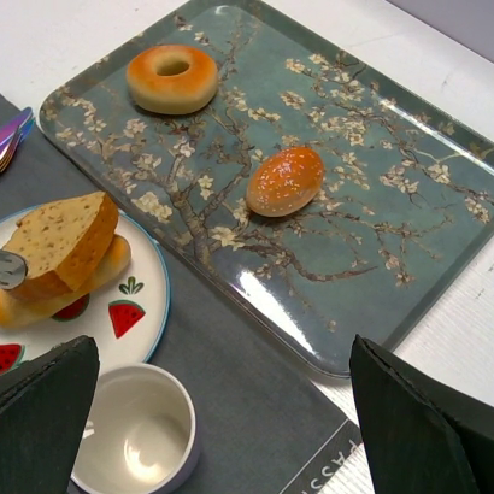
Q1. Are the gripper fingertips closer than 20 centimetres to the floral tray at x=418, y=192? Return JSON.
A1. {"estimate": false}

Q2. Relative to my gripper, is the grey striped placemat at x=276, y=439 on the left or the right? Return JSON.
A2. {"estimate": "right"}

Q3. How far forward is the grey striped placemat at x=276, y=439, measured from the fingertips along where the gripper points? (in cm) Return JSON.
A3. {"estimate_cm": 6.6}

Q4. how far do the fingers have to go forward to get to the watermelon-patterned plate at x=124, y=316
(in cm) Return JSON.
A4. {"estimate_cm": 16.6}

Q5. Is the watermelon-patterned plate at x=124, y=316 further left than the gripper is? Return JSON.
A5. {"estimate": true}

